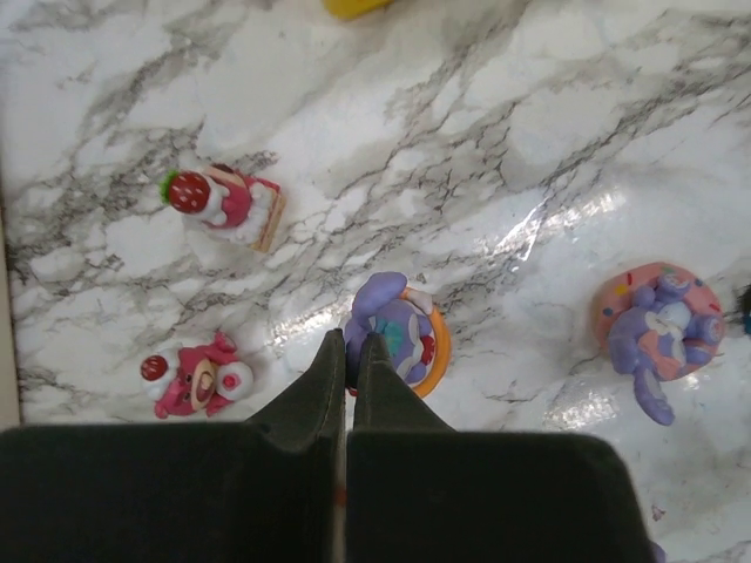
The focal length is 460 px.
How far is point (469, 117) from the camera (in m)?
0.274
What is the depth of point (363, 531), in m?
0.029
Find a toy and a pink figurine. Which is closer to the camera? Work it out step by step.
Toy: at (658, 317), depth ≈ 21.9 cm
Pink figurine: at (238, 205), depth ≈ 24.5 cm
Comparison: 21.9 < 24.5
Closer to the camera: toy
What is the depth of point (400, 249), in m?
0.276
